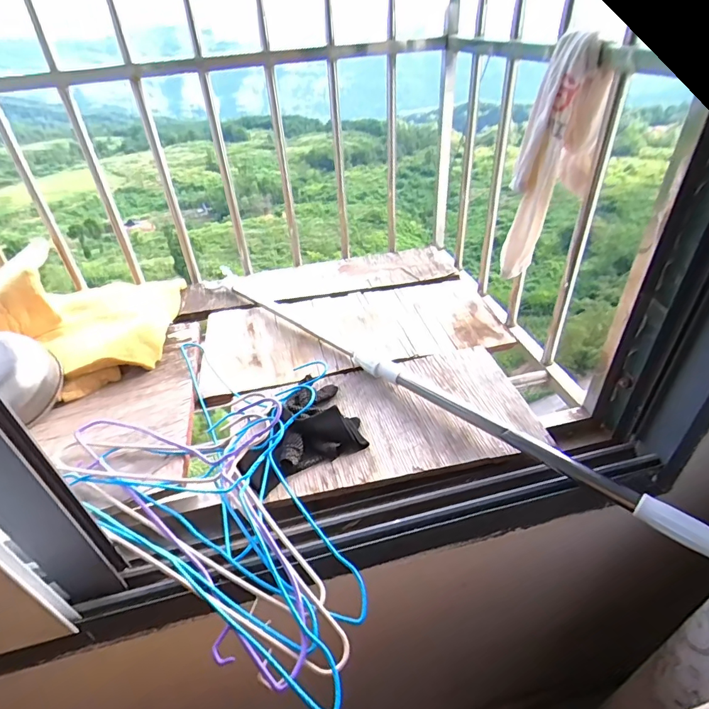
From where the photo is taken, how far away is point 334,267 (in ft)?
3.211

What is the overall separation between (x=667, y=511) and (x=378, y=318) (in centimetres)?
49.9

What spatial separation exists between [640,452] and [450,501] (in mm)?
251

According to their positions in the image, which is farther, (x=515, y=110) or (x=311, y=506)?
(x=515, y=110)

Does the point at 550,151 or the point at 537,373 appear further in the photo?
the point at 537,373

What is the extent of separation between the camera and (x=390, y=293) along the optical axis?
0.855 m

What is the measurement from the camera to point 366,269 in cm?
97.2

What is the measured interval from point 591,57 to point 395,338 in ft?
1.447

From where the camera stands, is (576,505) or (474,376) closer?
(576,505)

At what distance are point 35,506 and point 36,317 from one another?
512 mm

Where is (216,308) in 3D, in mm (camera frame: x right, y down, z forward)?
(-272, -90, 869)

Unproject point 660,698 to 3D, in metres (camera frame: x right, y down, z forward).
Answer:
(0.365, 0.411, 0.526)

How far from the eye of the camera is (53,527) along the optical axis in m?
0.385

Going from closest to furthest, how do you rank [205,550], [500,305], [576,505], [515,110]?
[205,550] → [576,505] → [515,110] → [500,305]

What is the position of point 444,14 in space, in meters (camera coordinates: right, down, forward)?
(0.164, -0.617, 0.800)

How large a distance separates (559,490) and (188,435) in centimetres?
46.6

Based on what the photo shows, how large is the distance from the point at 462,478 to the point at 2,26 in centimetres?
124.2

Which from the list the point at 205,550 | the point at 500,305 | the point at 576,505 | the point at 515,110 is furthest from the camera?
the point at 500,305

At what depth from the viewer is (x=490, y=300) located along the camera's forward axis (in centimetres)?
82.9

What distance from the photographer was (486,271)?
0.844 metres

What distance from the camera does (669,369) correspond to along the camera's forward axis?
481mm

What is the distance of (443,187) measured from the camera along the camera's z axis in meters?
0.956

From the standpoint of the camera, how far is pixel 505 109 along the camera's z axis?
68.2cm
